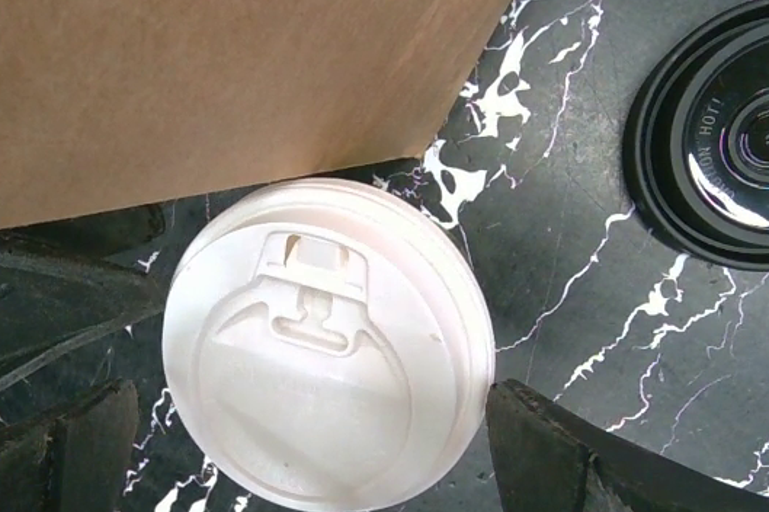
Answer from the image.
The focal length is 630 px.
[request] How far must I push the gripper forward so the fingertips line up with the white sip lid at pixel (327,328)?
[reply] 12mm.
